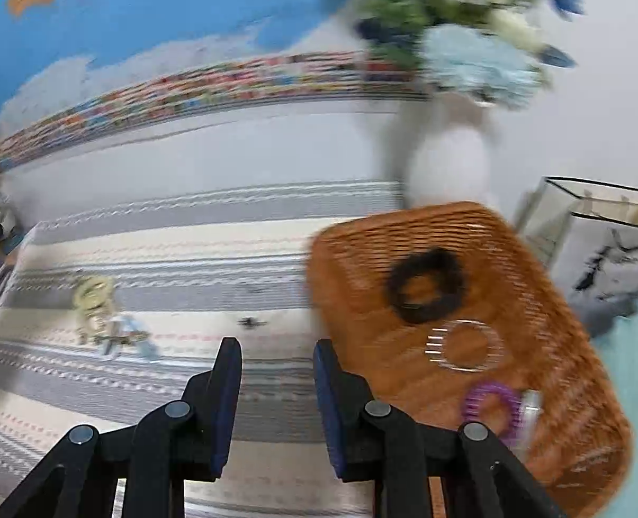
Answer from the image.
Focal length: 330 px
- i need the depth for the spot at pixel (531, 205)
Answer in cm. Round it.
- ~42 centimetres
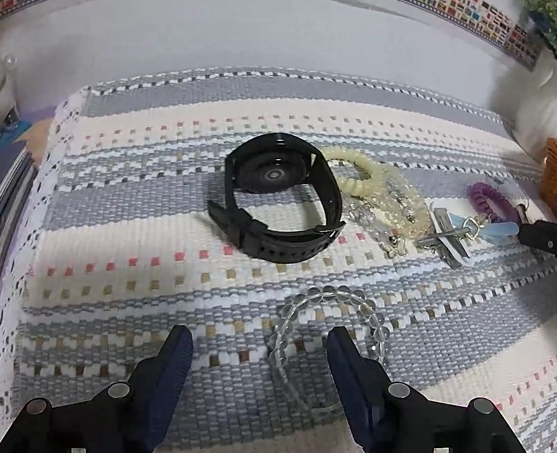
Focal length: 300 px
- i need the depth for the spot at pixel (423, 51)
Answer in cm. Round it.
- ~30 centimetres
